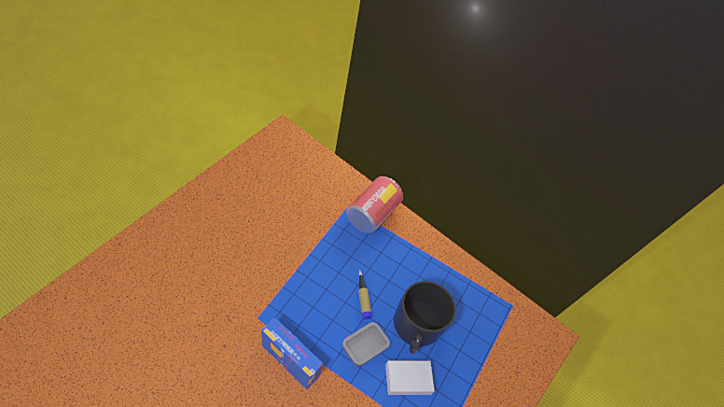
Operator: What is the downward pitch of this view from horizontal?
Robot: ~54 degrees
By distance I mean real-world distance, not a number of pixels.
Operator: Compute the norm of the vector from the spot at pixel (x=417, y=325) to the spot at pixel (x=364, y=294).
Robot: ~0.118 m
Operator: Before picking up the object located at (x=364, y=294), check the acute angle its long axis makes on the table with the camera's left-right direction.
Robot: ~82 degrees
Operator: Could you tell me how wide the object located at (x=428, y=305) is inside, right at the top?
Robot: ~0.091 m
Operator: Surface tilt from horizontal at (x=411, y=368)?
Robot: ~0 degrees
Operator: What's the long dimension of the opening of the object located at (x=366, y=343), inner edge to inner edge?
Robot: ~0.068 m
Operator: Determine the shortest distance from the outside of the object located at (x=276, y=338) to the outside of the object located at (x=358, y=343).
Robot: ~0.065 m
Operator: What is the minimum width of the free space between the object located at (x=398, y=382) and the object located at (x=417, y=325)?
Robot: ~0.012 m
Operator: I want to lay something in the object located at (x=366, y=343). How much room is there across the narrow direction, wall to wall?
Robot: ~0.044 m
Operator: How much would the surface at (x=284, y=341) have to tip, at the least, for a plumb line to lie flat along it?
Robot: ~90 degrees
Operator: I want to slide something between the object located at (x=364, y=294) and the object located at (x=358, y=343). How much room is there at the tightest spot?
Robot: ~0.012 m
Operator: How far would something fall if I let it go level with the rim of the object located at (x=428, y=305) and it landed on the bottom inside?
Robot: ~0.081 m
